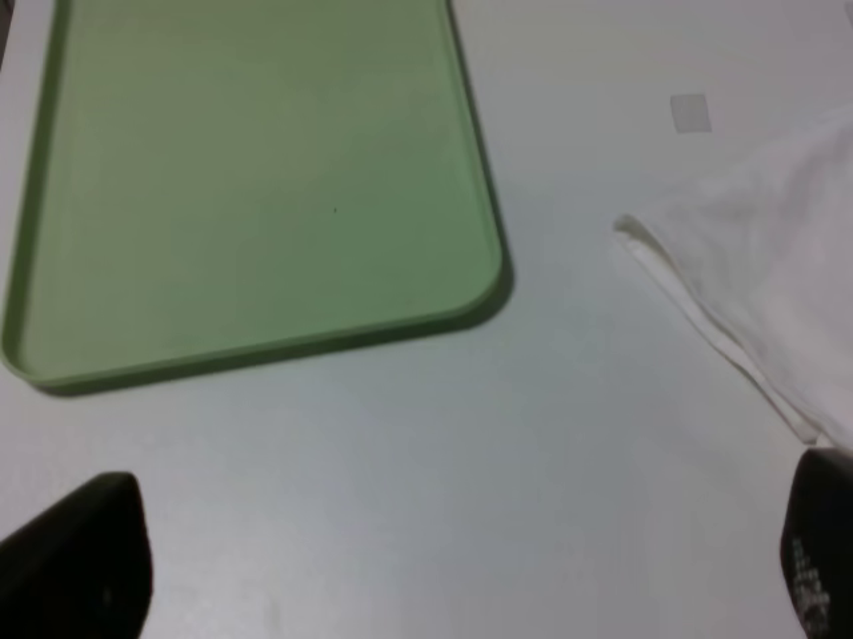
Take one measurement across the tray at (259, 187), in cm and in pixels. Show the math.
Real size ~ 26.9 cm
Edges: (24, 196), (489, 196)
Size in pixels = 489 - 24 = 465 px
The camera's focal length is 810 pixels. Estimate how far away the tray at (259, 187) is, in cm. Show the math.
Depth = focal length * real size / size in pixels = 810 * 26.9 / 465 = 46.9 cm
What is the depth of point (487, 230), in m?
0.425
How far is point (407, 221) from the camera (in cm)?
43.6
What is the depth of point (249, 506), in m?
0.371
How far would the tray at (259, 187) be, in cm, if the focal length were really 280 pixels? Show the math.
Depth = focal length * real size / size in pixels = 280 * 26.9 / 465 = 16.2 cm
